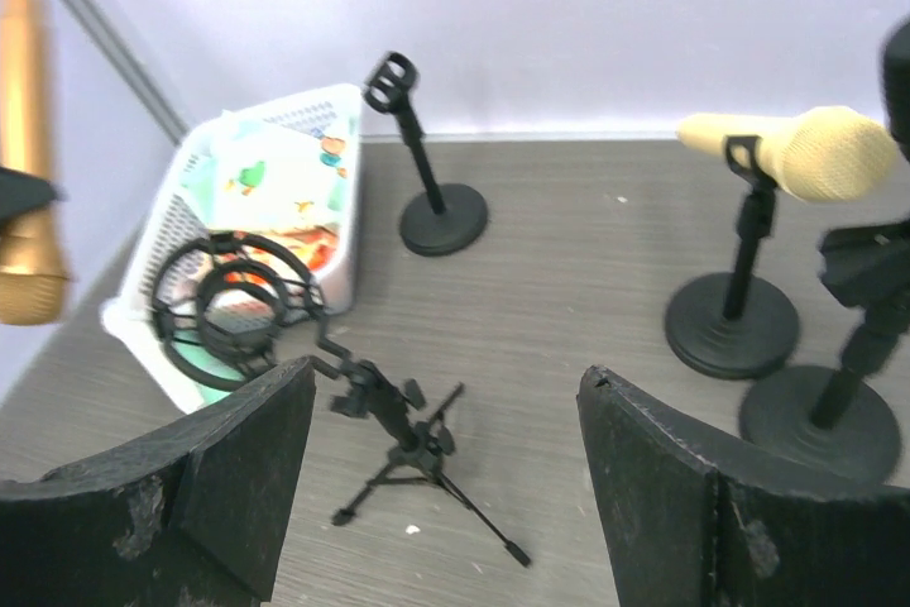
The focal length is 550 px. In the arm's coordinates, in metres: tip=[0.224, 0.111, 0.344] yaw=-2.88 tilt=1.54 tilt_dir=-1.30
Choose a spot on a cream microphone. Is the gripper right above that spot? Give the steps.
Cream microphone: at (828, 152)
Spot straight below the gripper: (563, 605)
Offset right in the picture ≈ 0.176 m
Offset up in the picture ≈ 0.151 m
Picture right, in the arm's axes = (cos(yaw), sin(yaw)) = (cos(-2.88), sin(-2.88)) = (-0.966, -0.259)
Picture up, in the arm's axes = (-sin(yaw), cos(yaw)) = (0.259, -0.966)
Move = offset right × picture right + offset up × picture up = 0.176 × (-0.966, -0.259) + 0.151 × (0.259, -0.966) = (-0.131, -0.191) m
Goal = tip + move = (0.224, 0.111) + (-0.131, -0.191) = (0.093, -0.080) m
Length of the move = √((-0.131)² + (-0.191)²) = 0.232 m
Lined up (within 0.02 m)? 0.232 ≥ 0.02, so no
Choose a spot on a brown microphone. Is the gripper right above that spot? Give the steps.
Brown microphone: at (27, 266)
Spot straight below the gripper: (563, 605)
Offset right in the picture ≈ -0.293 m
Offset up in the picture ≈ 0.160 m
Picture right, in the arm's axes = (cos(yaw), sin(yaw)) = (cos(-2.88), sin(-2.88)) = (-0.966, -0.259)
Picture up, in the arm's axes = (-sin(yaw), cos(yaw)) = (0.259, -0.966)
Move = offset right × picture right + offset up × picture up = -0.293 × (-0.966, -0.259) + 0.160 × (0.259, -0.966) = (0.324, -0.079) m
Goal = tip + move = (0.224, 0.111) + (0.324, -0.079) = (0.548, 0.032) m
Length of the move = √(0.324² + (-0.079)²) = 0.333 m
Lined up (within 0.02 m)? 0.333 ≥ 0.02, so no
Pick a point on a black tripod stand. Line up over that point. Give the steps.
Black tripod stand: at (731, 312)
Spot straight below the gripper: (563, 605)
Offset right in the picture ≈ 0.176 m
Offset up in the picture ≈ 0.214 m
Picture right, in the arm's axes = (cos(yaw), sin(yaw)) = (cos(-2.88), sin(-2.88)) = (-0.966, -0.259)
Picture up, in the arm's axes = (-sin(yaw), cos(yaw)) = (0.259, -0.966)
Move = offset right × picture right + offset up × picture up = 0.176 × (-0.966, -0.259) + 0.214 × (0.259, -0.966) = (-0.115, -0.252) m
Goal = tip + move = (0.224, 0.111) + (-0.115, -0.252) = (0.109, -0.141) m
Length of the move = √((-0.115)² + (-0.252)²) = 0.277 m
Lined up already (within 0.02 m)? 0.277 ≥ 0.02, so no
